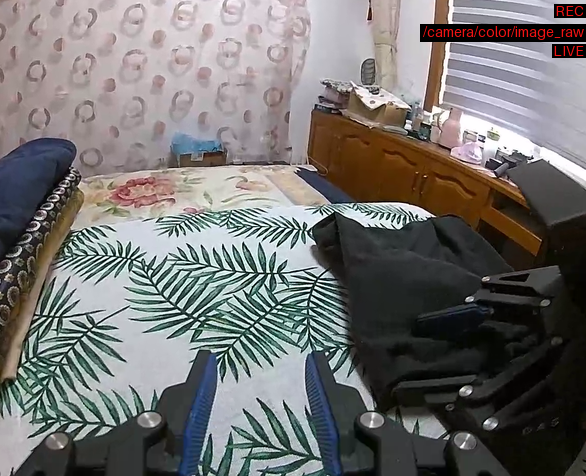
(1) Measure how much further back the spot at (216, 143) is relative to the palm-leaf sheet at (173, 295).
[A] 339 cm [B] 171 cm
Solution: [B]
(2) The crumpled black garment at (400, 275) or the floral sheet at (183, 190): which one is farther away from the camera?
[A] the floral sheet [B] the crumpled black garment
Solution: [A]
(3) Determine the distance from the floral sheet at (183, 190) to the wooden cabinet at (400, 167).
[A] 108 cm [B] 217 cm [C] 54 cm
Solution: [A]
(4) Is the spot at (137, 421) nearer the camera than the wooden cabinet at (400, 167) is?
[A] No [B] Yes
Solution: [B]
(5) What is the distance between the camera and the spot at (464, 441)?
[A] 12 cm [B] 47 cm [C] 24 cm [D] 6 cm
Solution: [D]
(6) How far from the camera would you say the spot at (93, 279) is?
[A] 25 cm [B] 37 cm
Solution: [A]
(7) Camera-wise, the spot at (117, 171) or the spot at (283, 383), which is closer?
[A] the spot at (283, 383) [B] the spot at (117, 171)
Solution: [A]
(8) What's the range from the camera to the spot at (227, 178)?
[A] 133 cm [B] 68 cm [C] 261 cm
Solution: [A]
